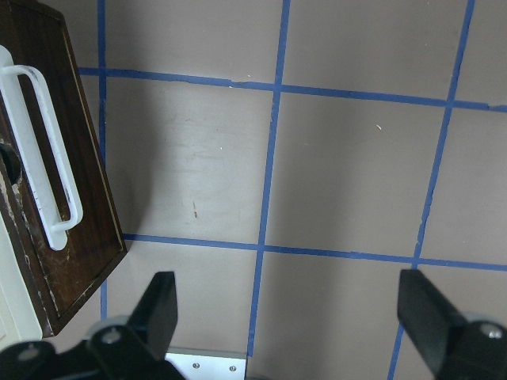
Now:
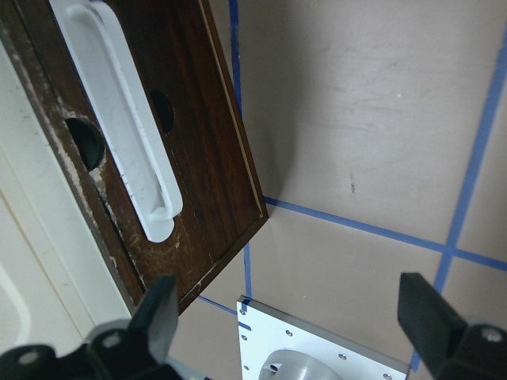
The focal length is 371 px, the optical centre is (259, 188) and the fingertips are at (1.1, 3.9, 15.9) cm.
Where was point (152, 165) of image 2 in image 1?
[63, 182]
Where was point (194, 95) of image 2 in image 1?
[74, 145]
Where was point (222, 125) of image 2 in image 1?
[92, 171]
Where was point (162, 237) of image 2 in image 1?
[60, 246]
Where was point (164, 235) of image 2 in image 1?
[61, 245]
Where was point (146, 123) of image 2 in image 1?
[62, 150]
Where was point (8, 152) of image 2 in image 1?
out of view
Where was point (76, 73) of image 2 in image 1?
[5, 112]
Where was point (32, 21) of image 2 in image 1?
out of view
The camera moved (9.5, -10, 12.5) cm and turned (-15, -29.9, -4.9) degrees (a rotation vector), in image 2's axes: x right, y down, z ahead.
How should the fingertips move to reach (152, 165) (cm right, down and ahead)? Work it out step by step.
Same point in image 1: (63, 182)
Lens distortion: small
Without the rotation = (63, 182) rotated by (15, 29.9, 4.9) degrees = (275, 79)
Disparity in x = 275 - 152 = 123 px
Pixels from centre = 275 - 259 = 16 px
Depth = (focal length * move right - pixels from centre * move ahead) / disparity = (371 * 9.5 - 16 * 12.5) / 123 = (3524.5 - 200) / 123 = 3324.5 / 123 = 27.0 cm
Right of the camera = (x - centre x) * depth / focal length = (152 - 259) * 27.0 / 371 = -7.8 cm
Down from the camera = (y - centre y) * depth / focal length = (165 - 188) * 27.0 / 371 = -1.7 cm
From the fingertips = (right, down, depth) - fingertips = (-7.8, -1.7, 27.0) - (1.1, 3.9, 15.9) = (-8.9, -5.6, 11.1) cm
Between the fingers? no
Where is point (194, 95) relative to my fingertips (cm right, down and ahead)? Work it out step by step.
Same point in image 1: (74, 145)
Lens distortion: small
Without the rotation = (74, 145) rotated by (15, 29.9, 4.9) degrees = (285, 42)
Disparity in x = 285 - 194 = 91 px
Pixels from centre = 285 - 259 = 26 px
Depth = (focal length * move right - pixels from centre * move ahead) / disparity = (371 * 9.5 - 26 * 12.5) / 91 = (3524.5 - 325) / 91 = 3199.5 / 91 = 35.2 cm
Right of the camera = (x - centre x) * depth / focal length = (194 - 259) * 35.2 / 371 = -6.2 cm
Down from the camera = (y - centre y) * depth / focal length = (95 - 188) * 35.2 / 371 = -8.8 cm
From the fingertips = (right, down, depth) - fingertips = (-6.2, -8.8, 35.2) - (1.1, 3.9, 15.9) = (-7.3, -12.7, 19.3) cm
Between the fingers? no
